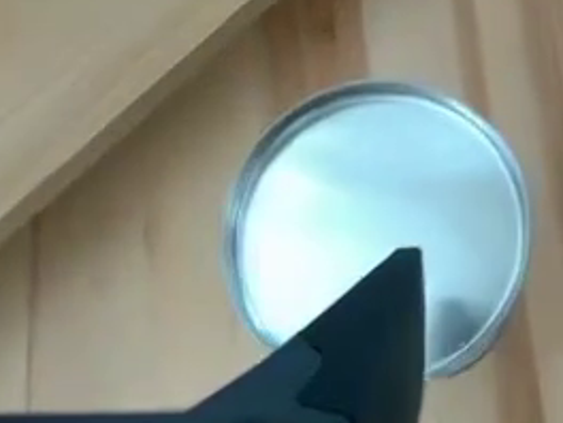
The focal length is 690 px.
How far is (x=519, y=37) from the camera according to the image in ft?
0.812

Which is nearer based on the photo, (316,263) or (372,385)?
(372,385)

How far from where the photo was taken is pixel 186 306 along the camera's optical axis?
26.2cm

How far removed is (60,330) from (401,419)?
21.2cm

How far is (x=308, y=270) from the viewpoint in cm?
14.9

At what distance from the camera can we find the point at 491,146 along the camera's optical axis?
0.480 feet

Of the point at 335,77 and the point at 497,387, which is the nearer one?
the point at 497,387

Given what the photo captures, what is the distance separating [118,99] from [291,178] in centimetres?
10.2

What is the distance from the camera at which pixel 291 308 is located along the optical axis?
0.148 m

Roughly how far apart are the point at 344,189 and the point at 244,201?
0.022 meters

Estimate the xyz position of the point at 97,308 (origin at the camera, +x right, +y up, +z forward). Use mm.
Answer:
(-64, -34, 272)

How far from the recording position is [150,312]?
0.265 meters

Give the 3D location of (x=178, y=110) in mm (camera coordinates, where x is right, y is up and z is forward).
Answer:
(-39, 40, 280)

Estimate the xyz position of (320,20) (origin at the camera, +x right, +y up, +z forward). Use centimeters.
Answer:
(1.6, 7.5, 27.2)

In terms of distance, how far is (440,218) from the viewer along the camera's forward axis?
0.144 m

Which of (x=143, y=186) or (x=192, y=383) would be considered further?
(x=143, y=186)

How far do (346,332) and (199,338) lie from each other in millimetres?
188

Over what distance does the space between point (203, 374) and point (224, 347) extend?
0.012m

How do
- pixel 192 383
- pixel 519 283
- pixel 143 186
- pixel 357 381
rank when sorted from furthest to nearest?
1. pixel 143 186
2. pixel 192 383
3. pixel 519 283
4. pixel 357 381

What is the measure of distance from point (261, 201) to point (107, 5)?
0.125 meters

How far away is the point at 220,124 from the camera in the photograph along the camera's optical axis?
27.4 centimetres

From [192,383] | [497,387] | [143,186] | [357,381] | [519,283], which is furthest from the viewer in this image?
[143,186]

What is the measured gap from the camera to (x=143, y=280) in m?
0.269
